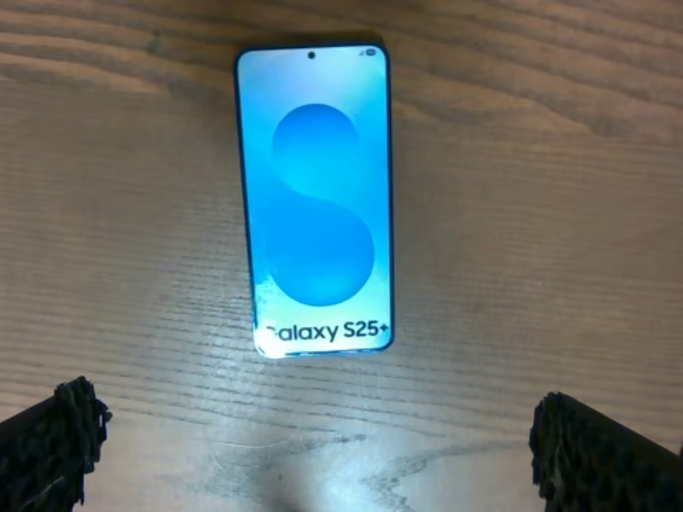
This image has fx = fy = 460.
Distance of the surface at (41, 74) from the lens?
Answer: 21.6cm.
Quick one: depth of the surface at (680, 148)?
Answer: 25.5cm.
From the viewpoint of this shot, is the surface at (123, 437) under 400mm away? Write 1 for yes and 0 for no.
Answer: 1
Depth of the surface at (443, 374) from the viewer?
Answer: 26.9cm.
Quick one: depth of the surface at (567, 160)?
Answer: 25.1cm.
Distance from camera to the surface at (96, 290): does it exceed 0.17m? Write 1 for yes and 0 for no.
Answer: 1
